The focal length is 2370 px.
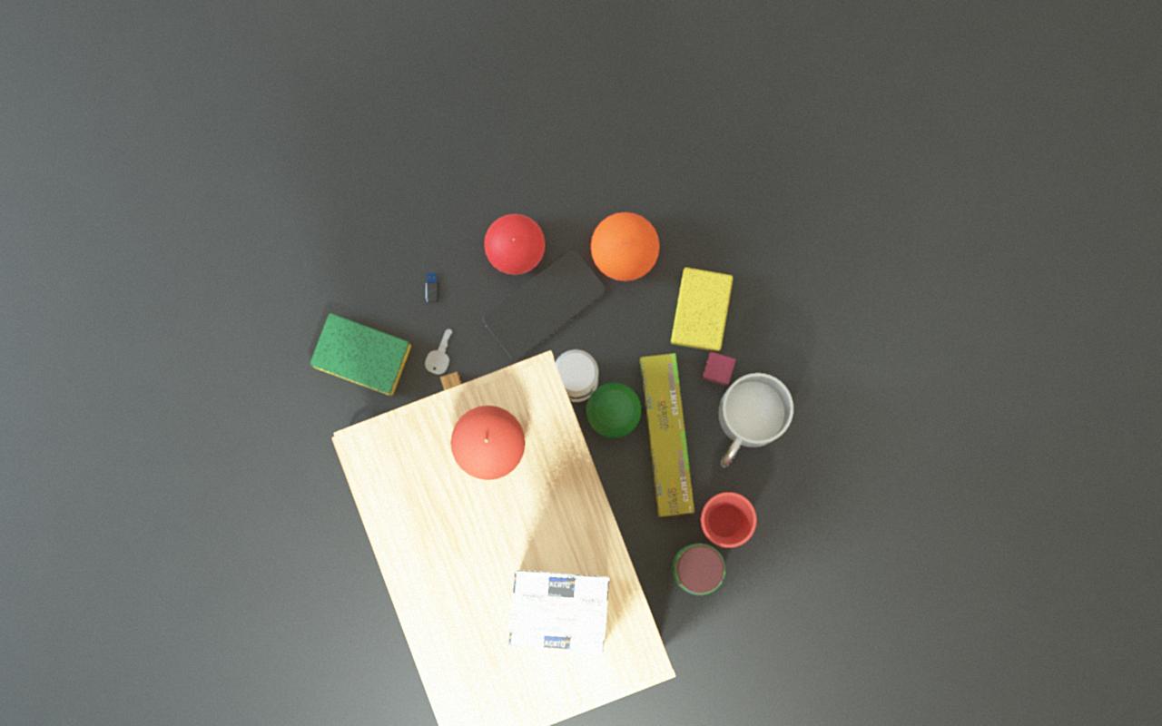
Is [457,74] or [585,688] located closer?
[585,688]

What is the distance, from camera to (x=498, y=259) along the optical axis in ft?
9.435

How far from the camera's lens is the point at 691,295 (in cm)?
289.6

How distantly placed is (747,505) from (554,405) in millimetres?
565

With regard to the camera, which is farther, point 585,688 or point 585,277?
point 585,277

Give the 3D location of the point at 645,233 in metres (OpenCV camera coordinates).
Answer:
(0.077, -0.156, 2.865)

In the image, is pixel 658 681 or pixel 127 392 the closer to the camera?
pixel 658 681

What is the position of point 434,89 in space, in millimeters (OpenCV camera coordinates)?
(-183, -341, 2951)

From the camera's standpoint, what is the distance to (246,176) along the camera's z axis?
294.3 cm

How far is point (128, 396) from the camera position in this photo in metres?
2.921

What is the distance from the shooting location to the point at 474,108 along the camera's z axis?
2949 millimetres

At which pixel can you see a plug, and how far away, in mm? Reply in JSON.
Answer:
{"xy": [431, 288], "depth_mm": 2923}

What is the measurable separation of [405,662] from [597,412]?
0.388m

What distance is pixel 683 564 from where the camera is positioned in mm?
2796

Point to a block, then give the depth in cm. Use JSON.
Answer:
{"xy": [718, 368], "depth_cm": 289.0}

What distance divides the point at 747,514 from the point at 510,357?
0.350 metres

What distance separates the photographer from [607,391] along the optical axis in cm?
286.1

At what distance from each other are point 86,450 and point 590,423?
62.2 cm

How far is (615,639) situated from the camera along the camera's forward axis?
2306mm
